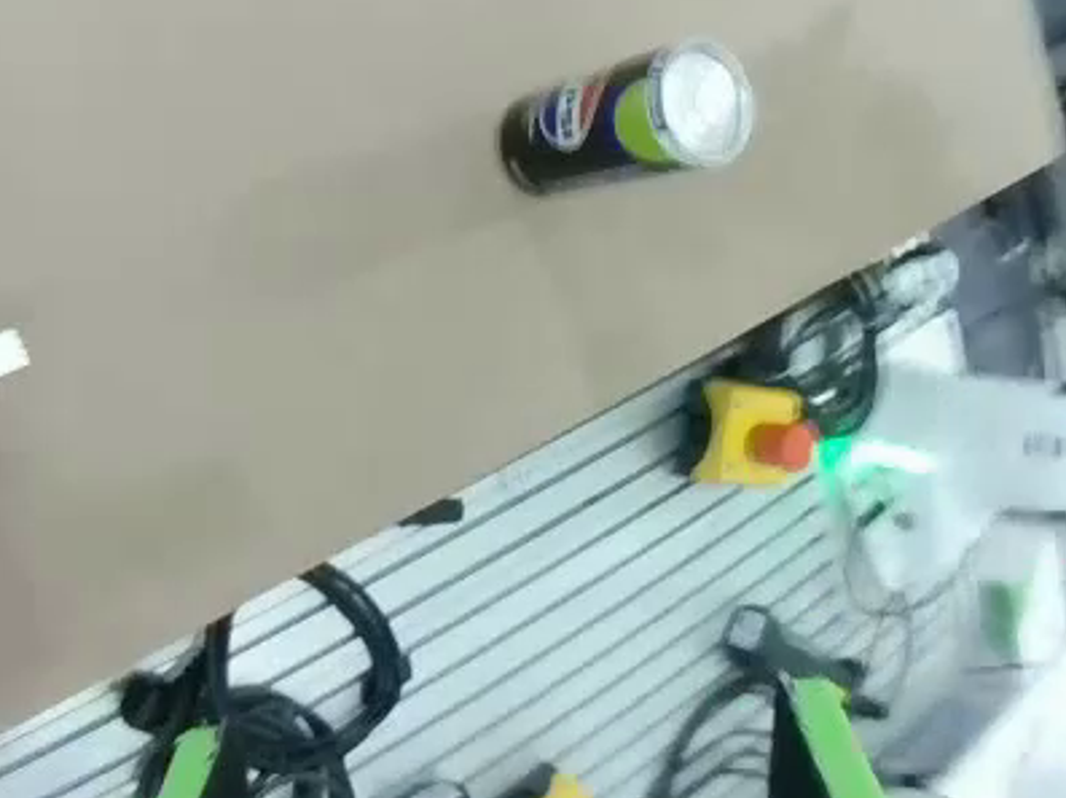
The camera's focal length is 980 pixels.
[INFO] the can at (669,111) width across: 5.3 cm
